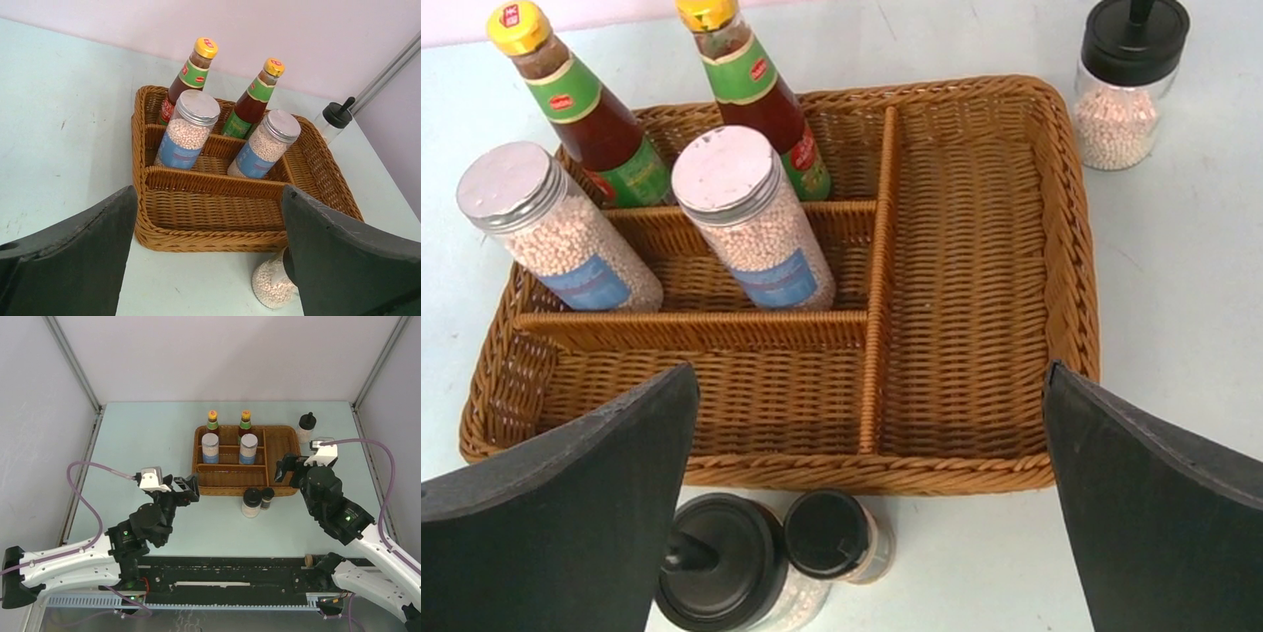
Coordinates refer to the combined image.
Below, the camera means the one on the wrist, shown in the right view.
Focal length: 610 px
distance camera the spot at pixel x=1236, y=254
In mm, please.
404 mm or so.

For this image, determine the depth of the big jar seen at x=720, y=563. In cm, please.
That's 28.3 cm.

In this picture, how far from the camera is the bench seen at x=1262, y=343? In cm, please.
37.5 cm from the camera.

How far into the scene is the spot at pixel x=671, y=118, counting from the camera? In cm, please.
Depth: 49.8 cm.

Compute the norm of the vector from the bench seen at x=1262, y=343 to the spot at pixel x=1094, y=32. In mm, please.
I get 225 mm.

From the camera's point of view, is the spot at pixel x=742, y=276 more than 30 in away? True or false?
false

